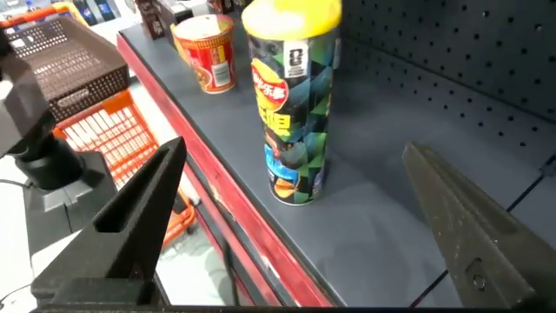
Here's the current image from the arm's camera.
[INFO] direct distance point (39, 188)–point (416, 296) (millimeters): 612
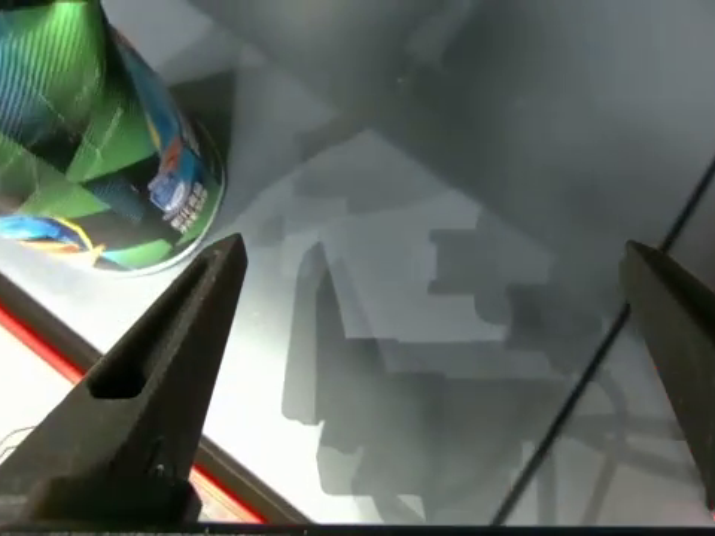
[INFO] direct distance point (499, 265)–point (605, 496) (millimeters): 90
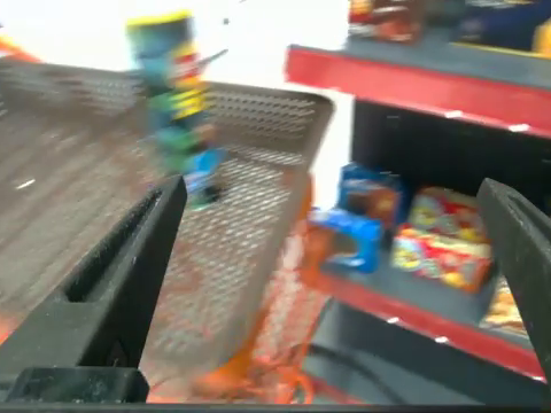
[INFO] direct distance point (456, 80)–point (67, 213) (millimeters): 448
